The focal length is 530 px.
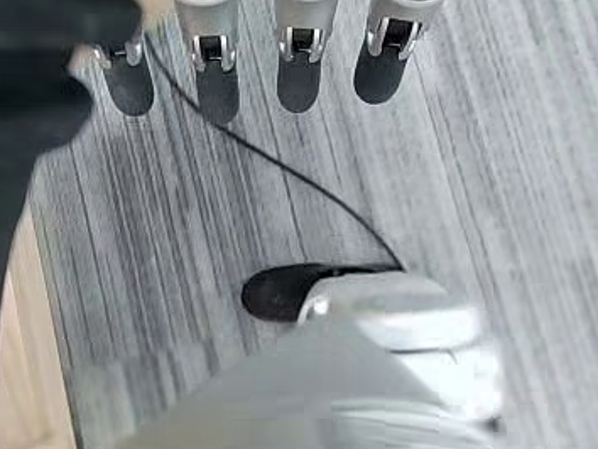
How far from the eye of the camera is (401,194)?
2.139 ft

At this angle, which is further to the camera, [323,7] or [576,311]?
[576,311]

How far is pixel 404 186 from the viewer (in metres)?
0.652

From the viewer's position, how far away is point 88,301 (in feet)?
2.164

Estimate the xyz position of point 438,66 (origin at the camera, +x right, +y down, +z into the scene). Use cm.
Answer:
(15.3, -17.9, 64.9)

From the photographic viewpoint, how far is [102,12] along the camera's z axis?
0.160 ft

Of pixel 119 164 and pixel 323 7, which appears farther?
pixel 119 164

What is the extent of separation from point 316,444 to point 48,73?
20.2 cm

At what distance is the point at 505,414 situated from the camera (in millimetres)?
642

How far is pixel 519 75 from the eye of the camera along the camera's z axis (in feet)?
2.135

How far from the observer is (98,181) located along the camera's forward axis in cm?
67.0

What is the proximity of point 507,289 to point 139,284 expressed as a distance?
428 millimetres

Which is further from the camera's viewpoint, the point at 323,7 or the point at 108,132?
the point at 108,132

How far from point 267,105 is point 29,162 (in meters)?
0.630

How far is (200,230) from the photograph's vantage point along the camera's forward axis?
0.659 meters

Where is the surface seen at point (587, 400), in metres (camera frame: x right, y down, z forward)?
(0.300, 0.188, 0.636)

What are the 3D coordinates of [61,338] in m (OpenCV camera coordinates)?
(-0.310, 0.151, 0.657)

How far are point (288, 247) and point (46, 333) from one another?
329 mm

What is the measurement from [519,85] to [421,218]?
0.179m

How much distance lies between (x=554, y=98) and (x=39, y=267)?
0.644m

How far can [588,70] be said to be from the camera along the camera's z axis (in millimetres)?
649
